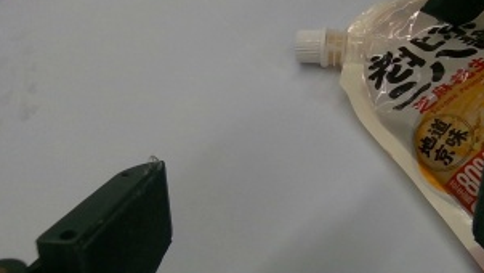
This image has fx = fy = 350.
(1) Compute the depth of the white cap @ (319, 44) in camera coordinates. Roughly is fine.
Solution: Roughly 18 cm.
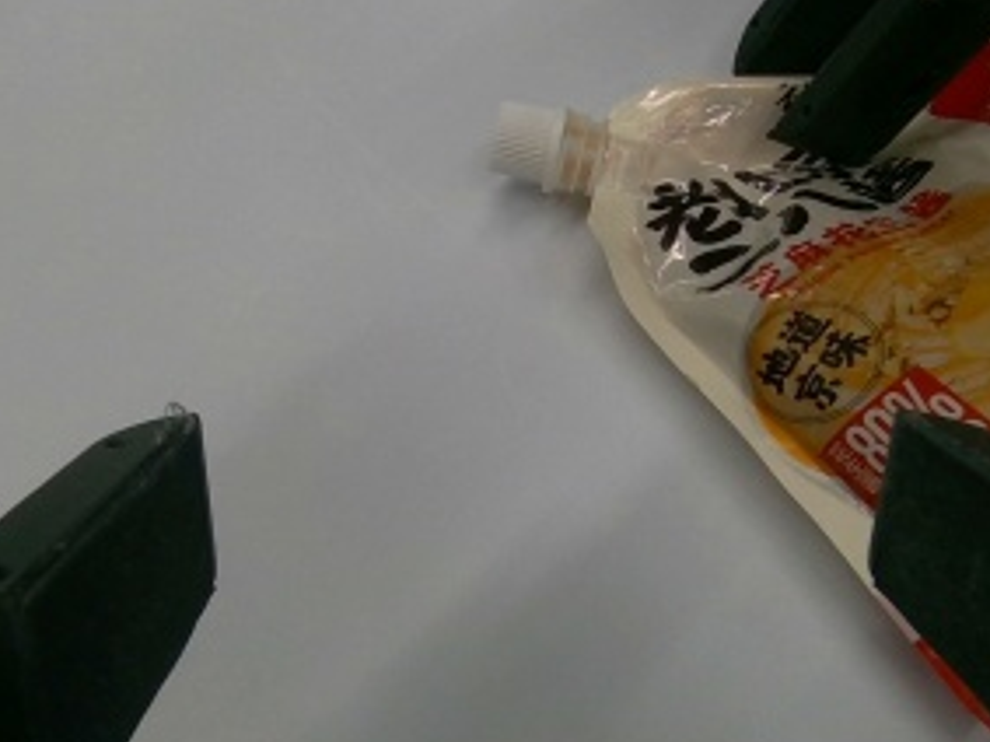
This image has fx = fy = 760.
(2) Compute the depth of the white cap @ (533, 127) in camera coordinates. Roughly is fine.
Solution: Roughly 18 cm.
